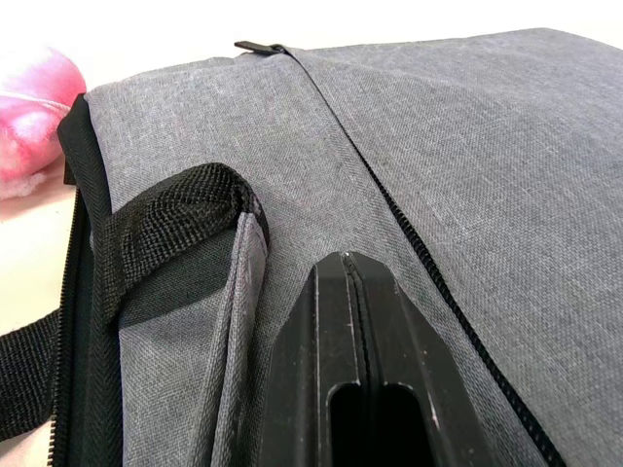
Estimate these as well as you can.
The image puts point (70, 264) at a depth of 10.8 cm.
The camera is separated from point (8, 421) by 10.2 cm.
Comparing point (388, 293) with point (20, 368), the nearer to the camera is point (388, 293).
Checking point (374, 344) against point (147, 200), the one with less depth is point (374, 344).
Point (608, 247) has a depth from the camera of 9.3 cm.
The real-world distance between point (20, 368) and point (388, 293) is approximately 10.6 cm.
